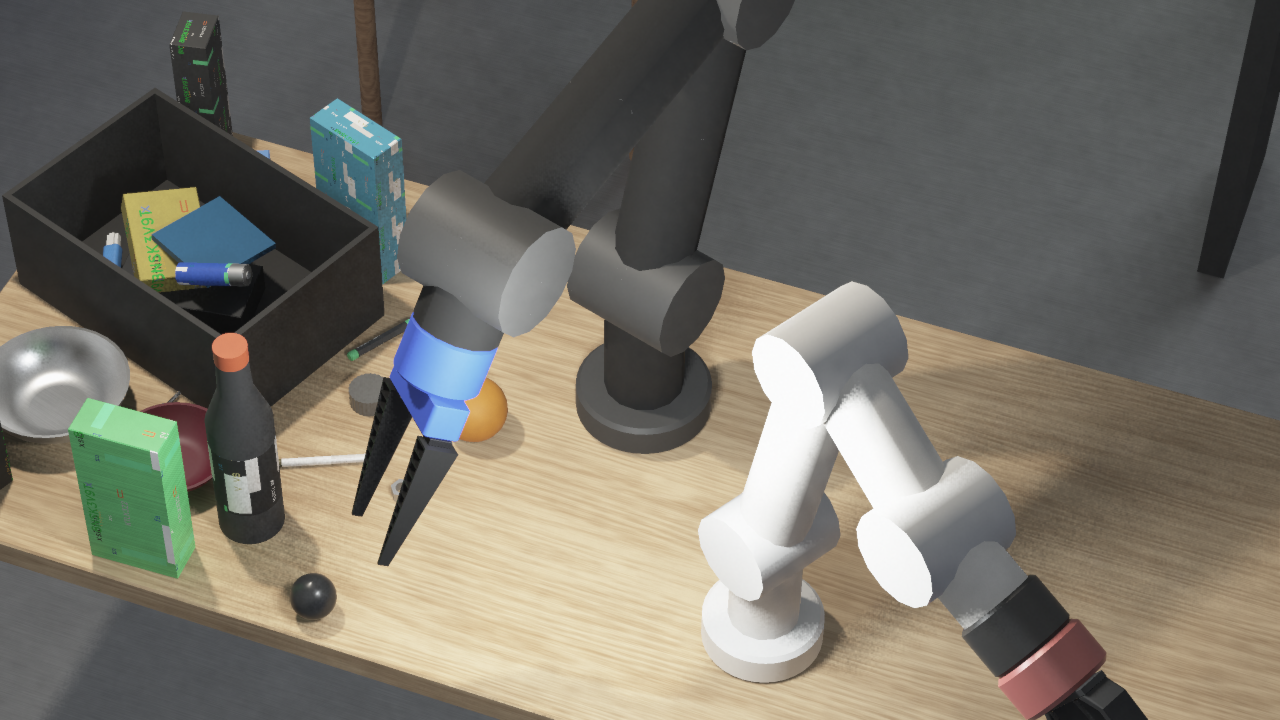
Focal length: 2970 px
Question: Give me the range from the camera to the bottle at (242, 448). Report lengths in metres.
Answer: About 2.59 m.

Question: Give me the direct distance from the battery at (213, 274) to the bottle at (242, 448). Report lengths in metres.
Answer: About 0.24 m.

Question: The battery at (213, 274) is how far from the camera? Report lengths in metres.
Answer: About 2.77 m.

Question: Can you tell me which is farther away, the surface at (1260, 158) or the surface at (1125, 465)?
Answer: The surface at (1260, 158).

